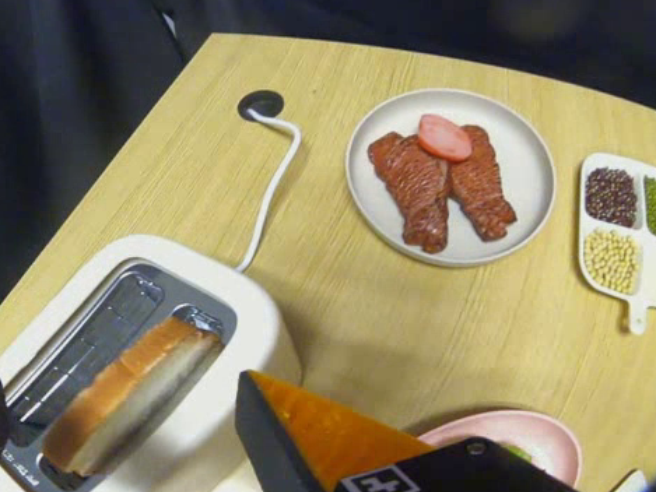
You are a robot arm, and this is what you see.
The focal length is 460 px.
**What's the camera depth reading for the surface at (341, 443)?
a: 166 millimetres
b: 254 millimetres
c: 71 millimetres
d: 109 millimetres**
d

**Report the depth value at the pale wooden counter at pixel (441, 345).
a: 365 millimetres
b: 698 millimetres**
a

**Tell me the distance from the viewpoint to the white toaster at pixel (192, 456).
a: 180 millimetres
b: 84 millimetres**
a

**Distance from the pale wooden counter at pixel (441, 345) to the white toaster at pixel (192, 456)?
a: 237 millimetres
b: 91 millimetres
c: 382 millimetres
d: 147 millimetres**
a

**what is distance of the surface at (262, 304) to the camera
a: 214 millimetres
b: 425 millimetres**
a

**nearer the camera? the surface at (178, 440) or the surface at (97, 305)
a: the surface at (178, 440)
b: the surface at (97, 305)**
a

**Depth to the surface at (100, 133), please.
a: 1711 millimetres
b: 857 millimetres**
b

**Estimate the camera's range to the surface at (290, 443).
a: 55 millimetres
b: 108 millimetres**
b

